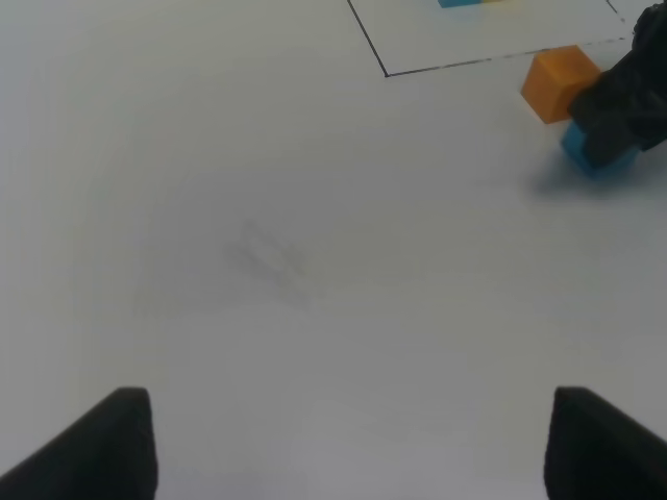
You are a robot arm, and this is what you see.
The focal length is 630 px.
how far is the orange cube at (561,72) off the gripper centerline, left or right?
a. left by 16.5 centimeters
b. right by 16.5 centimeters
b.
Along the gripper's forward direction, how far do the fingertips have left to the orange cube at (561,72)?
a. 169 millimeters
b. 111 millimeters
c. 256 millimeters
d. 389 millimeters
d.
